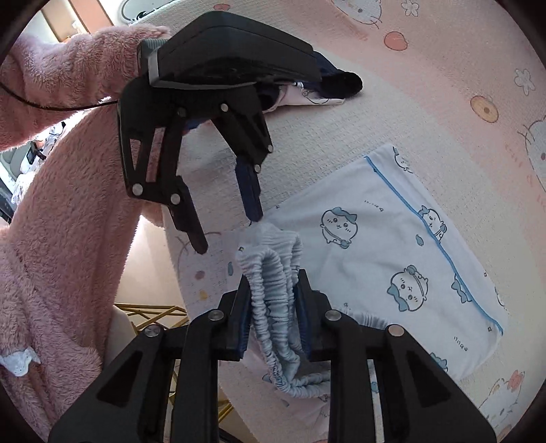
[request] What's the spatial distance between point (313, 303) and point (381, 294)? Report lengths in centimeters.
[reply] 10.3 centimeters
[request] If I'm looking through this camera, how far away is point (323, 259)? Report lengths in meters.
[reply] 0.185 meters
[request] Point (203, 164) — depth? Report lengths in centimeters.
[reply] 26.2 centimeters
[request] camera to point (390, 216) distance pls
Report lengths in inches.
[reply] 7.3 inches
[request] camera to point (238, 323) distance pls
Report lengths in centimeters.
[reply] 8.1 centimeters
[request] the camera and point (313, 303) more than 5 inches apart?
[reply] No
